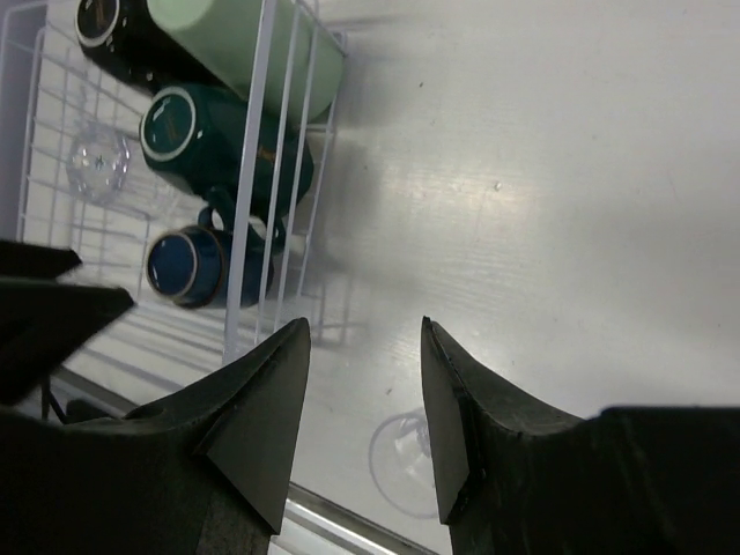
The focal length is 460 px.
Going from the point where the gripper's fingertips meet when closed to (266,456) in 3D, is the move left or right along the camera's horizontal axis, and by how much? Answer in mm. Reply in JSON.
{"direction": "left", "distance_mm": 19}

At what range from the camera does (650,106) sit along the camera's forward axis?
27.9 cm

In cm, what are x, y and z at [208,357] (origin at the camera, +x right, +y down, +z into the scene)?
(-16.9, 8.2, 44.9)

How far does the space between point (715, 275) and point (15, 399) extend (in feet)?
1.211

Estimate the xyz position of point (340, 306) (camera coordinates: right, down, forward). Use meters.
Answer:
(-0.032, 0.027, 0.381)

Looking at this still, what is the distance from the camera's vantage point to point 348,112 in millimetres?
376

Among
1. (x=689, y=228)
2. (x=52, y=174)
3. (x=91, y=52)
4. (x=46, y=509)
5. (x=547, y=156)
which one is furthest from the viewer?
(x=52, y=174)

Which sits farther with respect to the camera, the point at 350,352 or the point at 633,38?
the point at 350,352

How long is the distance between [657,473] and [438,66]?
35.6cm

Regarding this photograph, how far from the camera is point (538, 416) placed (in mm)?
72

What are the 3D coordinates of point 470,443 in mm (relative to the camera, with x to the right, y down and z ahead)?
(14, 26, 69)

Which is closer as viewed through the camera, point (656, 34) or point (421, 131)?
point (656, 34)

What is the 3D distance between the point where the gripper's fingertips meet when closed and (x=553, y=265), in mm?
200

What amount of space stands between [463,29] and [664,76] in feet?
0.460

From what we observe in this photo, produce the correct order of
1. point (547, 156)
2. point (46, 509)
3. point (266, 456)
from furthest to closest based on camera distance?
point (547, 156)
point (266, 456)
point (46, 509)

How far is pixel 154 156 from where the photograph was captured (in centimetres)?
29.0

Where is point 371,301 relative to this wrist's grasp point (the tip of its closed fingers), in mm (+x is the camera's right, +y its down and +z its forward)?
(-1, 3, 218)

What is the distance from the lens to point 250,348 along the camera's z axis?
1.393 feet

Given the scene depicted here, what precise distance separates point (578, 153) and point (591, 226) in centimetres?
4.9

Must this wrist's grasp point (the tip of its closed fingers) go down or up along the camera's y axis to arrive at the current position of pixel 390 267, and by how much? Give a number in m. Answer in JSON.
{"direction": "up", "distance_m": 0.024}

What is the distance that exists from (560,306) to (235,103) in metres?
0.259

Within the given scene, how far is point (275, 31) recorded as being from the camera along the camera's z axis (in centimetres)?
29.4

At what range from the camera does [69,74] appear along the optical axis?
1.781 ft

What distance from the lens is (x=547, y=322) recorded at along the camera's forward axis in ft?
1.008

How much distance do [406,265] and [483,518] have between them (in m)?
0.290

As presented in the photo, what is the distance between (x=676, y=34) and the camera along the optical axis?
27.3cm

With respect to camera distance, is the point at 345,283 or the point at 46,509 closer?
the point at 46,509
